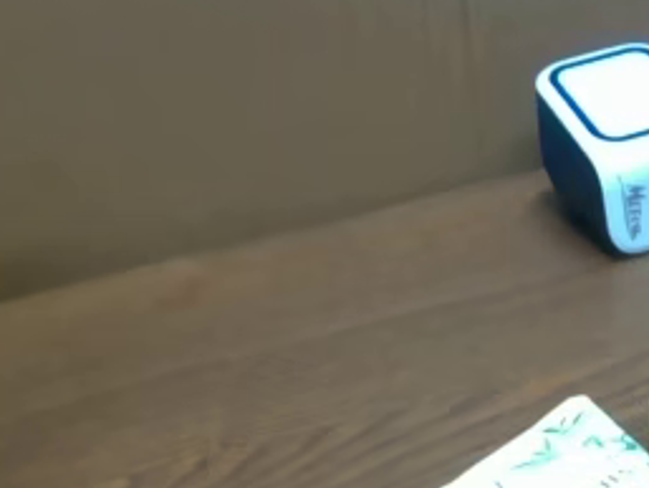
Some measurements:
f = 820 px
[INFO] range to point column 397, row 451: 370 mm
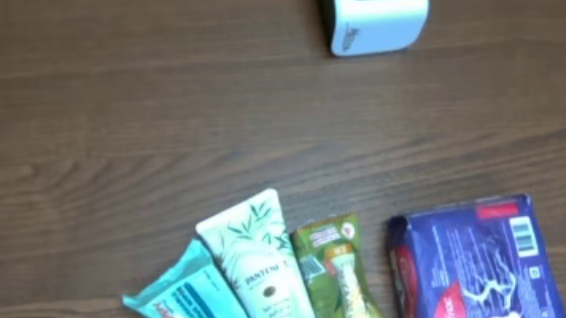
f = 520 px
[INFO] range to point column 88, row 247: 443 mm
